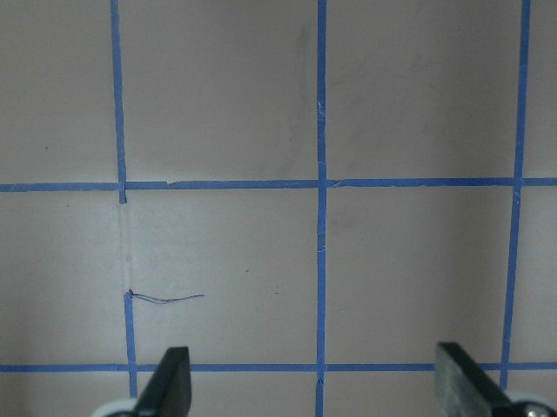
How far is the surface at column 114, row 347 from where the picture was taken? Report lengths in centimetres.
~52.5 centimetres

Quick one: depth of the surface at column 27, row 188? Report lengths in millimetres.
~500 millimetres

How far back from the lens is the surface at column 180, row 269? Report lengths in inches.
~20.1 inches

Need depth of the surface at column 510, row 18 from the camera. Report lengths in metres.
~0.467 metres

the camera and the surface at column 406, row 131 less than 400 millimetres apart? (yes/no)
No

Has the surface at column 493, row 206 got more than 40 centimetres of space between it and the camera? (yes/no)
Yes

